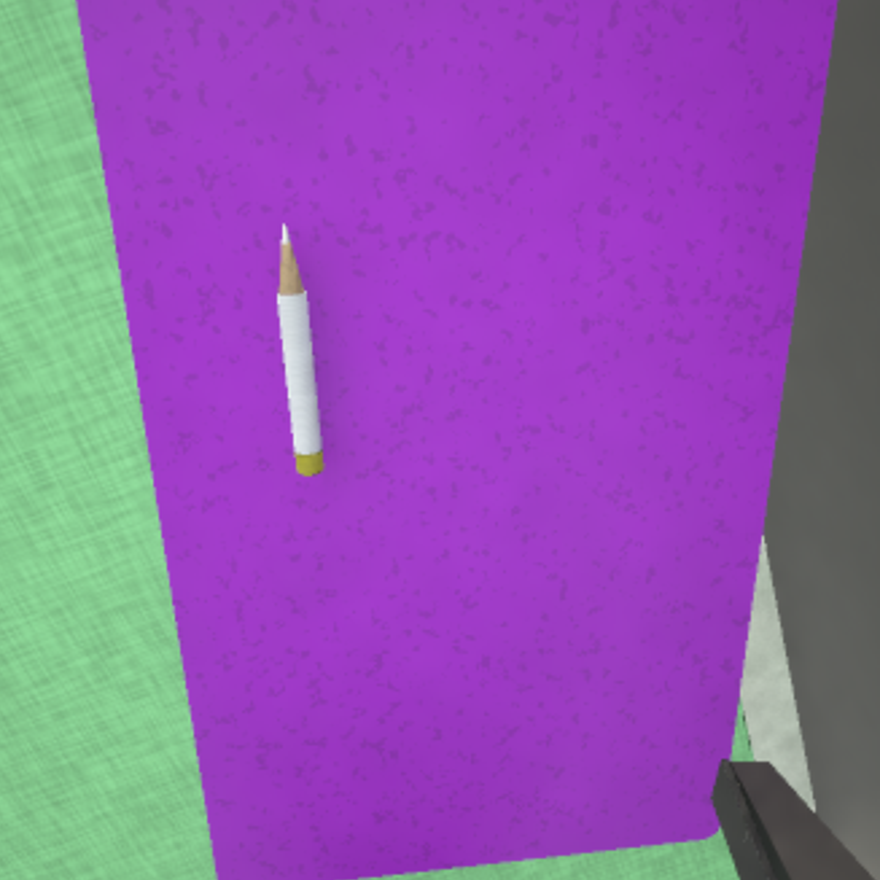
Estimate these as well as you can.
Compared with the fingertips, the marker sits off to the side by 4 cm left.
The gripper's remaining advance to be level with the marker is 22 cm.
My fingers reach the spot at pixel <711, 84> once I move 12 cm right, 7 cm up and 26 cm forward.
